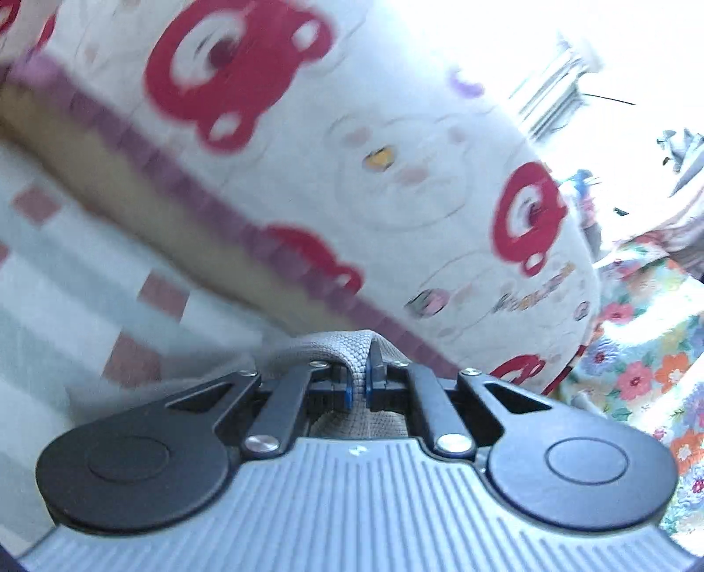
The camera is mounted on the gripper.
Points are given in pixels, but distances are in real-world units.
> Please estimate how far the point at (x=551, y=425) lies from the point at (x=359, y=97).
0.479 metres
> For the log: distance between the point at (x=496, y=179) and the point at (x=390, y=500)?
0.628 metres
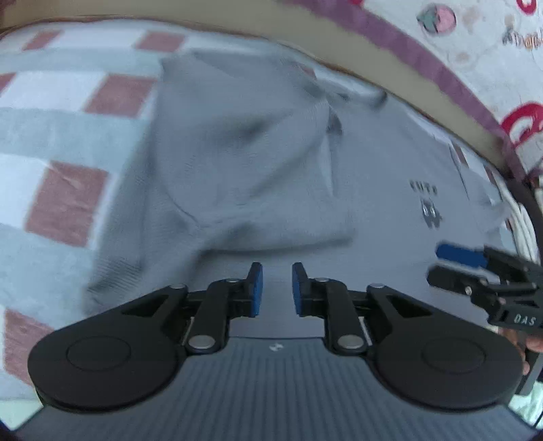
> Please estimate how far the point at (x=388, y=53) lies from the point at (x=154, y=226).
0.460 metres
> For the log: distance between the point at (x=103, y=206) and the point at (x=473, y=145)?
0.804 metres
